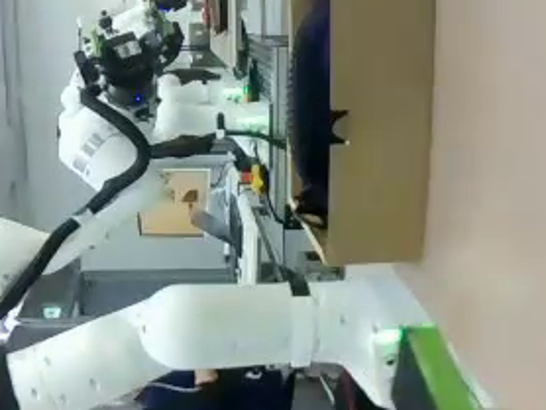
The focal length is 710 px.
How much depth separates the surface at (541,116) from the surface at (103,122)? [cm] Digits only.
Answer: 60.9
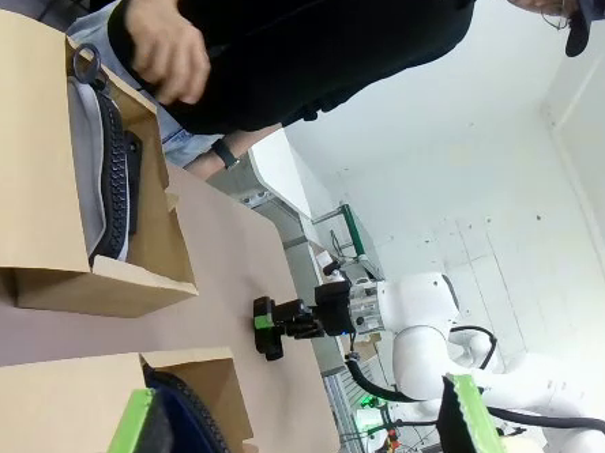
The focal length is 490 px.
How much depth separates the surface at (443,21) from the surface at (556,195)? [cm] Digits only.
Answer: 249.7
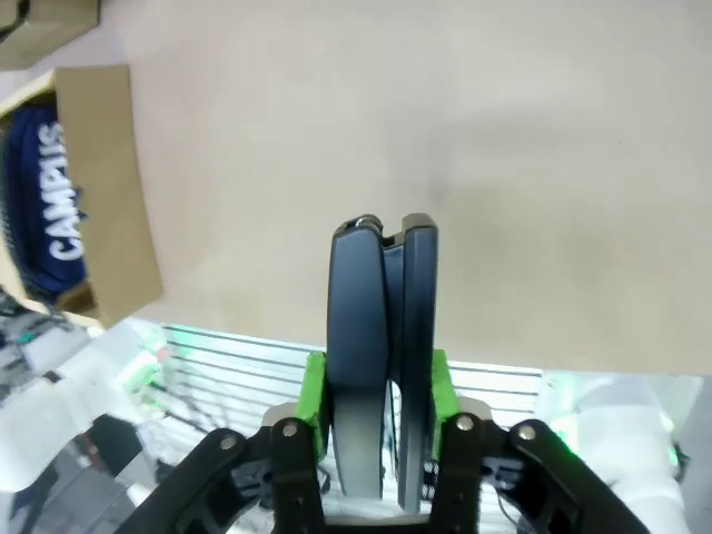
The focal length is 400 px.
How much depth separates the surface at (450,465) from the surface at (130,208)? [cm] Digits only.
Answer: 25.1
